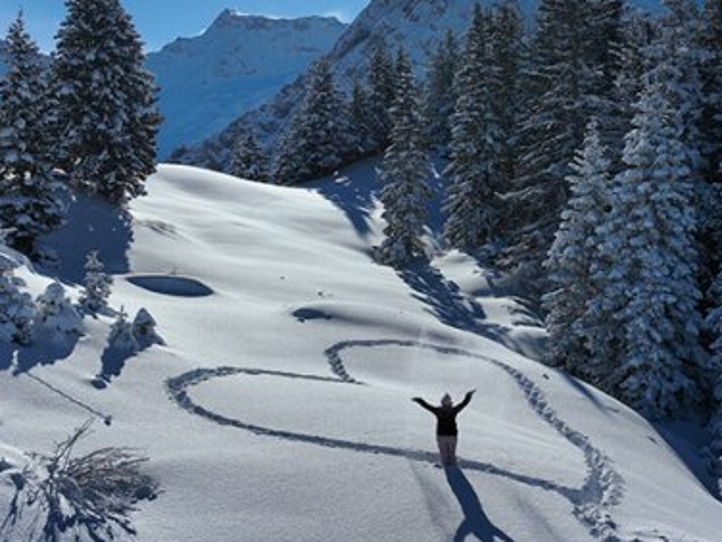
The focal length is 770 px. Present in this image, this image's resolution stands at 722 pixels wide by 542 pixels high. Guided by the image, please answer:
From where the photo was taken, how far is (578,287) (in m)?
27.0

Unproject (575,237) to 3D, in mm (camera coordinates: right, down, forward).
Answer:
(7391, -1167, 26807)

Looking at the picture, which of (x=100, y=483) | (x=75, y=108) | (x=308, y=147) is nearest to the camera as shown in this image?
(x=100, y=483)

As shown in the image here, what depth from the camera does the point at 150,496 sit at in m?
9.19

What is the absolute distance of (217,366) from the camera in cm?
1596

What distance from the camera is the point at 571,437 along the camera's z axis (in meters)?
16.2

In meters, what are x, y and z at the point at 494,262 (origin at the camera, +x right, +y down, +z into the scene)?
(6.94, -0.46, 40.33)

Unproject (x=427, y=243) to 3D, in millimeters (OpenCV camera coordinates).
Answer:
(4150, -1757, 48536)

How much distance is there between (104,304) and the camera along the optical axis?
666 inches

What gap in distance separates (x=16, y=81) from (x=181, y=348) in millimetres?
16261

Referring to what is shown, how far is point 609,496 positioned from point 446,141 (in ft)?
200

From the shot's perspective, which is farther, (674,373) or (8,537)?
(674,373)

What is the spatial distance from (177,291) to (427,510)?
1727cm

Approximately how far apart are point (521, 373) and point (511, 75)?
35894mm

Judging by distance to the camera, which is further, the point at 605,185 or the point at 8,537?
the point at 605,185

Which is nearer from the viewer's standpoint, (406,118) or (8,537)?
(8,537)

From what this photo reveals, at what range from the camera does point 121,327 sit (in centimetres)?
1529

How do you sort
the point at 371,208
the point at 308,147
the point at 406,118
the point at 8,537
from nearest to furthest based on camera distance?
the point at 8,537, the point at 406,118, the point at 371,208, the point at 308,147

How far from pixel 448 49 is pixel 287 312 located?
56.1 meters

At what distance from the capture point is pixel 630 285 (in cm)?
2486

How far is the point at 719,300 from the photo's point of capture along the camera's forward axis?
26525mm

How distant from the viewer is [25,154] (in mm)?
27019

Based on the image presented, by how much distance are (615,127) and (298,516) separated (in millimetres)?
27031
